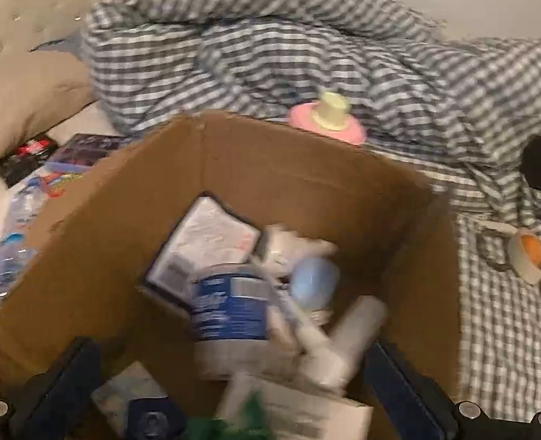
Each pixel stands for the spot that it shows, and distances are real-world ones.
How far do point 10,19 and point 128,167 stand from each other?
3.527 ft

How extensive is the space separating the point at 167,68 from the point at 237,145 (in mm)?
226

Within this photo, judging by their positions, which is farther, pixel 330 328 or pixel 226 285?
pixel 330 328

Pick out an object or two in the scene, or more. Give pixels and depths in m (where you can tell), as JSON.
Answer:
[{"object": "rumpled checked duvet", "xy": [298, 43], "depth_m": 0.398}, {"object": "plastic water bottle", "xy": [14, 239]}, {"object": "brown cardboard box", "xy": [118, 255], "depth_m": 0.220}, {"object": "blue-labelled jar", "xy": [229, 309], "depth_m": 0.232}]

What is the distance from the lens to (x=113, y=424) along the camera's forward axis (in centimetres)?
19.1

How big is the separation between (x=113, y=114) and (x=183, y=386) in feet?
1.312

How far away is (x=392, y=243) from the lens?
0.290m

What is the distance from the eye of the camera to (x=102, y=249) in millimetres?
201

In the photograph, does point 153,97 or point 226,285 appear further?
point 153,97

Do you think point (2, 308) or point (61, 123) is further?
point (61, 123)

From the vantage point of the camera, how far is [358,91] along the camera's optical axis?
39.2cm

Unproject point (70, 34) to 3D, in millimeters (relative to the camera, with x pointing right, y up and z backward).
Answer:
(-732, 739, -930)

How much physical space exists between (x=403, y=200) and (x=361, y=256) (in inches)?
3.14

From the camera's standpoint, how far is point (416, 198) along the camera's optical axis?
25.1 cm

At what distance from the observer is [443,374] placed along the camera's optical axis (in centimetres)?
14.4

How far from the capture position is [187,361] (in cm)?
25.1

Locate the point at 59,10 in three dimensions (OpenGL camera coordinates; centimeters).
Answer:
(-75.3, 82.4, -85.1)

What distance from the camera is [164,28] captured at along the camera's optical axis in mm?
378
